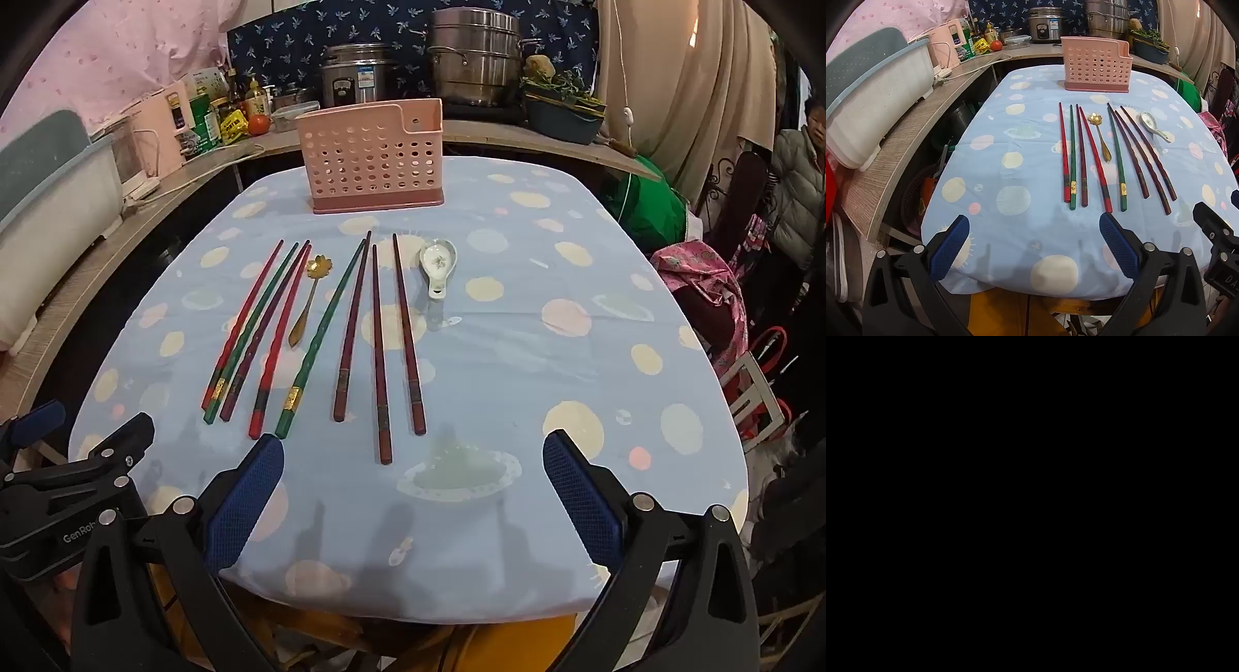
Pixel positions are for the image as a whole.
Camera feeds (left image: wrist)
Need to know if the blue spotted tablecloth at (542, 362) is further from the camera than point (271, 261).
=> No.
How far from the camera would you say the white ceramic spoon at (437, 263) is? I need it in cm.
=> 31 centimetres.
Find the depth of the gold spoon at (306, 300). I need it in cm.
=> 29 centimetres.
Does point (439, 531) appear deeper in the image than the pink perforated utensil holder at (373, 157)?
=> No.
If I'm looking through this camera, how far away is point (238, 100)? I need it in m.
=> 0.75 metres.
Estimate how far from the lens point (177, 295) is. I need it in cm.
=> 31 centimetres.
